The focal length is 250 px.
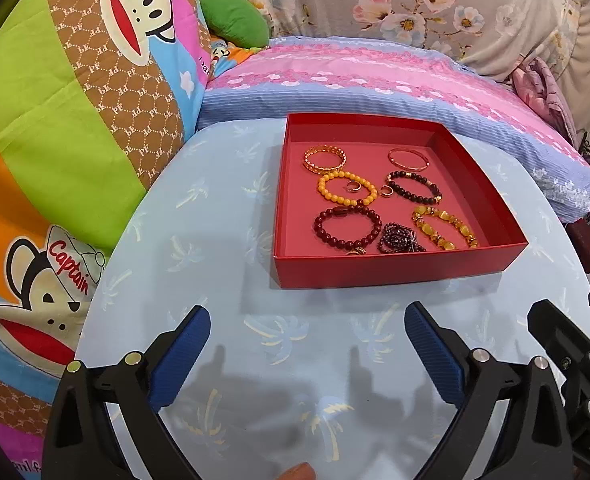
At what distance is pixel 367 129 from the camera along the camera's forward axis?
328 mm

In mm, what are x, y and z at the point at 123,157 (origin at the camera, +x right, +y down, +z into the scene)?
(-233, -108, 260)

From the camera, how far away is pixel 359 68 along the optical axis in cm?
54.6

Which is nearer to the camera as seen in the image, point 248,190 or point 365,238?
point 365,238

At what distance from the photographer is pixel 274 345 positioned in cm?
18.1

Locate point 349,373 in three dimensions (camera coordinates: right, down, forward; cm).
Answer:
(4.0, 10.1, 16.3)

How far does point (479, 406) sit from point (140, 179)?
39.8cm

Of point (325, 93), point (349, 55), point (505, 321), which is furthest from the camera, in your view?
point (349, 55)

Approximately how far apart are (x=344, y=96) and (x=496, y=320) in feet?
1.45

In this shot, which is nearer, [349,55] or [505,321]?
[505,321]

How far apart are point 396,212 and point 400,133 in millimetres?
157

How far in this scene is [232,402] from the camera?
0.15 m

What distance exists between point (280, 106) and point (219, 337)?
42.6 cm

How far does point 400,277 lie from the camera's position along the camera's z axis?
0.627 ft

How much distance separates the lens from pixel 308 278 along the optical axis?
191mm

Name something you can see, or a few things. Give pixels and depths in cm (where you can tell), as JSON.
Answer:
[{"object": "thin gold bangle", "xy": [408, 158]}, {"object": "dark red bead bracelet", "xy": [347, 225]}, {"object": "amber bracelet", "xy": [445, 228]}, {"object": "yellow bead bracelet", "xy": [347, 190]}, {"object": "small purple bead coil", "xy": [401, 237], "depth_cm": 22.6}, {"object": "table", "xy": [224, 254], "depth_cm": 23.5}]

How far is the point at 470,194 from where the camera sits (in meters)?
0.25

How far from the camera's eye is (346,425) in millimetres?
139
